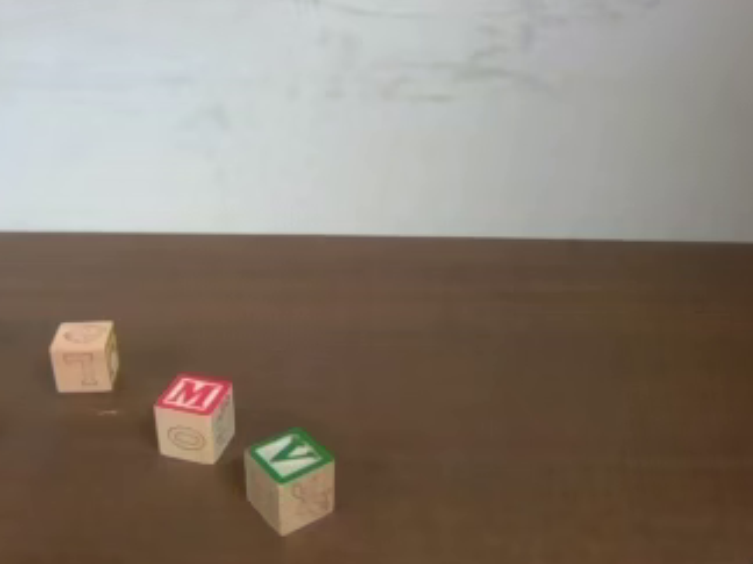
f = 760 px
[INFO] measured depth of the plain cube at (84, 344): 416 millimetres
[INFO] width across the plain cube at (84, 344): 35 millimetres
